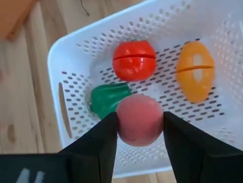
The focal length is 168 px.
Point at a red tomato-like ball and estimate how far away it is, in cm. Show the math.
Location: (134, 60)
Opposite edges: (111, 62), (155, 59)
Size in pixels = sqrt((155 - 111)^2 + (62 - 59)^2) = 44 px
True size ≈ 5.2 cm
Depth = focal length * true size / size in pixels = 168 * 5.2 / 44 = 19.9 cm
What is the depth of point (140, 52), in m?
0.19
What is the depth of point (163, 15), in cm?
17.7
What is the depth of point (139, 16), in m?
0.17
